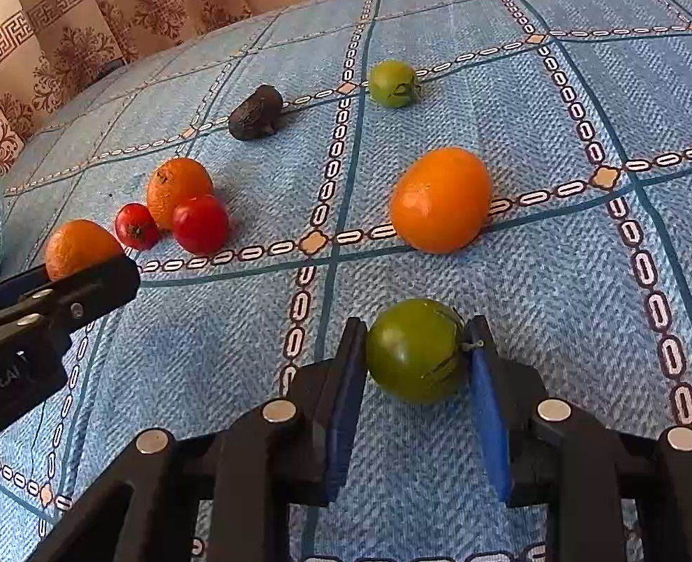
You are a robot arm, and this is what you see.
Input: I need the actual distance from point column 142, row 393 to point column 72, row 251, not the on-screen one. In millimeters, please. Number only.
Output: 65
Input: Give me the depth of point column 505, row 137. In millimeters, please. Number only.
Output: 183
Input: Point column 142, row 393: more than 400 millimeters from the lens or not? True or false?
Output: False
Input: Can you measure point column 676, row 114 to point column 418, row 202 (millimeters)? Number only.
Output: 139
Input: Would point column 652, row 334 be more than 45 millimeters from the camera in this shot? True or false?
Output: True
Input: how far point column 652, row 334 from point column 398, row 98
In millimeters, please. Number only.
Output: 173
